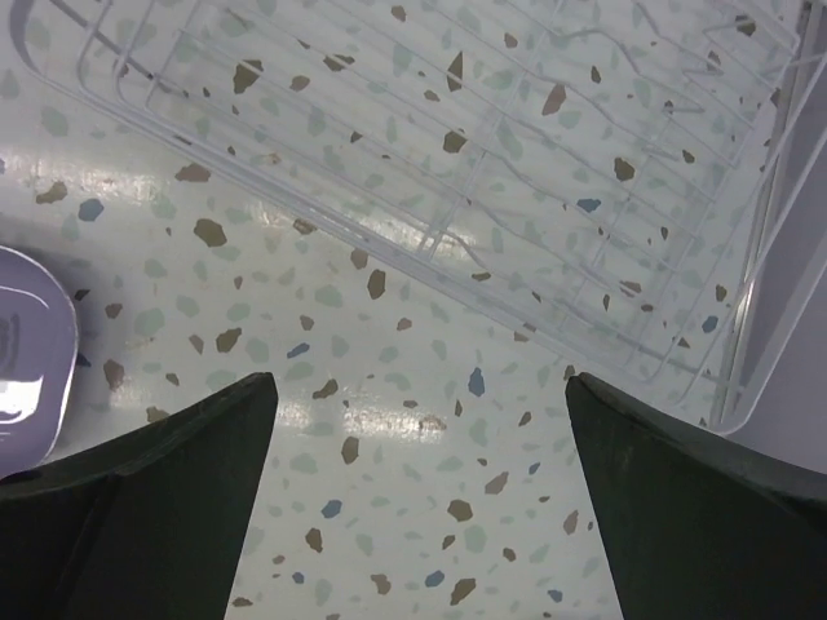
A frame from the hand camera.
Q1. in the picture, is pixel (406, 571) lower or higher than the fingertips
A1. Lower.

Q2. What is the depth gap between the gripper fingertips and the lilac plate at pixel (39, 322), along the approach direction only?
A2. 11 cm.

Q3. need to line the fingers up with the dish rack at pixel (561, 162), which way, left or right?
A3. Right.

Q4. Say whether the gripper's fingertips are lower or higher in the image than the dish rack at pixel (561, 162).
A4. Lower.

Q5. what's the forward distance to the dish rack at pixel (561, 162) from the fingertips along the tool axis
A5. 24 cm.

